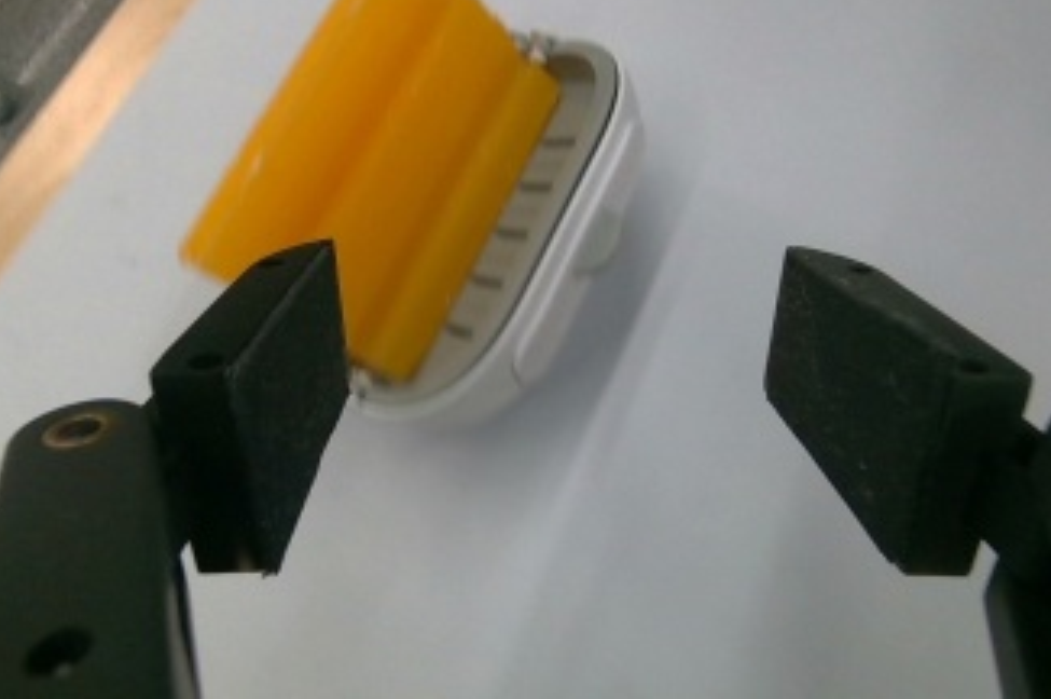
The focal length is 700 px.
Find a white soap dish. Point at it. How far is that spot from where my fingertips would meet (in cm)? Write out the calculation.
Where the fingertips would meet: pixel (542, 280), depth ≈ 10.8 cm
White soap dish: pixel (561, 283), depth ≈ 21.0 cm
Ahead = object depth − fingertip depth = 21.0 − 10.8 = 10.2 cm
Right of the fingertips ≈ 1.0 cm
Down from the fingertips ≈ -0.4 cm
Distance = √(ahead² + right² + down²) = √(10.2² + 1.0² + (-0.4)²) = 10.3 cm
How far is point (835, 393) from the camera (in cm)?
9.4
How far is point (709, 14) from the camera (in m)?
0.274
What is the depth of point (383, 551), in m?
0.231
